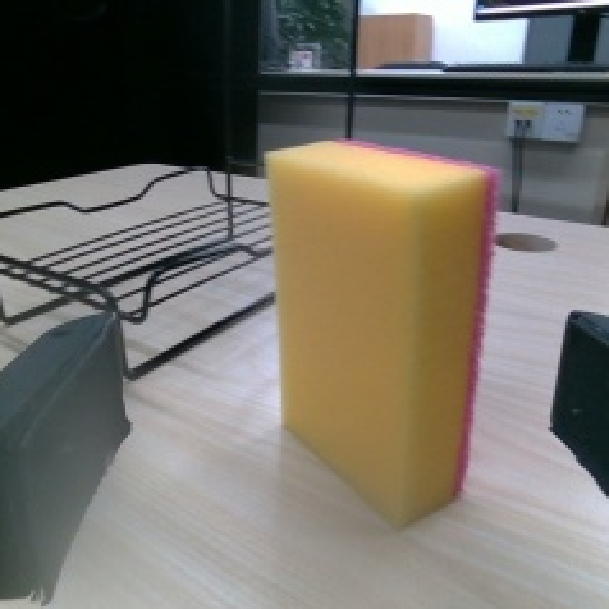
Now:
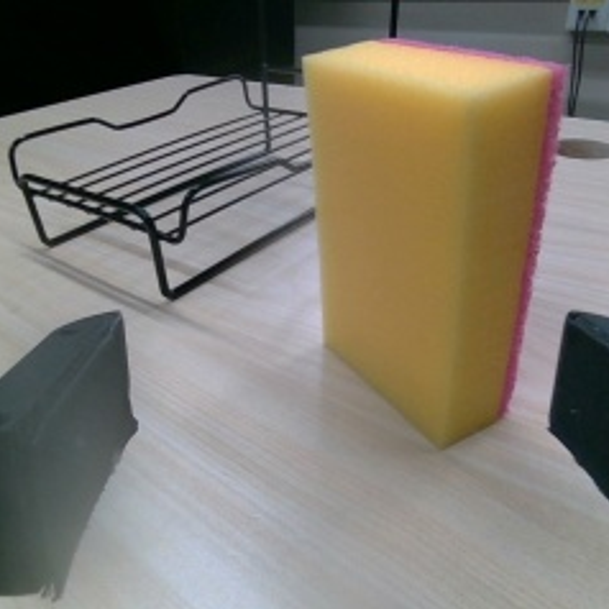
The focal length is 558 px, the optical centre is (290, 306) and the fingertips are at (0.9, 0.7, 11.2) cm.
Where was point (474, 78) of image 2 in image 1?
[419, 177]
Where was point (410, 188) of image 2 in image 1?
[364, 273]
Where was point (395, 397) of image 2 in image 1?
[352, 478]
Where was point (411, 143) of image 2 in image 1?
[364, 232]
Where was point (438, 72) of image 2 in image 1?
[388, 171]
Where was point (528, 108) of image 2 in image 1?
[467, 205]
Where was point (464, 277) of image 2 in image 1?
[415, 357]
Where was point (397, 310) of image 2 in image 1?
[354, 389]
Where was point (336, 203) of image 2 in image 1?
[296, 286]
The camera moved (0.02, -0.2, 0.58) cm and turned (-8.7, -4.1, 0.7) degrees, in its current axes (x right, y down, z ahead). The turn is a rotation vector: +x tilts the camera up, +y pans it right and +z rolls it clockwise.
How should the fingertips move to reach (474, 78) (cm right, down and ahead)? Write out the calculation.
In image 1: (419, 177)
Lens distortion: small
With the camera's turn undone = (419, 177) rotated by (8.7, 4.1, -0.7) degrees = (467, 78)
Parallax in x = 467 - 474 = -7 px, too small to triangulate
Depth: about 12.3 cm
Right of the camera = (x - centre x) * depth / focal length = (474 - 290) * 12.3 / 558 = 4.1 cm
Down from the camera = (y - centre y) * depth / focal length = (78 - 306) * 12.3 / 558 = -5.0 cm
Offset = (right, down, depth) - fingertips = (4.1, -5.0, 12.3) - (0.9, 0.7, 11.2) = (3.2, -5.7, 1.1) cm
If I closed now, would that point be between the fingertips? no
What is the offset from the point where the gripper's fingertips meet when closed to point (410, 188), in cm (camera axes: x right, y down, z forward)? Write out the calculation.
In image 1: (364, 273)
Lens distortion: small
With the camera's turn undone = (364, 273) rotated by (8.7, 4.1, -0.7) degrees = (406, 184)
Parallax in x = 406 - 410 = -4 px, too small to triangulate
Depth: about 14.4 cm
Right of the camera = (x - centre x) * depth / focal length = (410 - 290) * 14.4 / 558 = 3.1 cm
Down from the camera = (y - centre y) * depth / focal length = (188 - 306) * 14.4 / 558 = -3.0 cm
Offset = (right, down, depth) - fingertips = (3.1, -3.0, 14.4) - (0.9, 0.7, 11.2) = (2.2, -3.7, 3.2) cm
If I closed now, would that point be between the fingertips? no
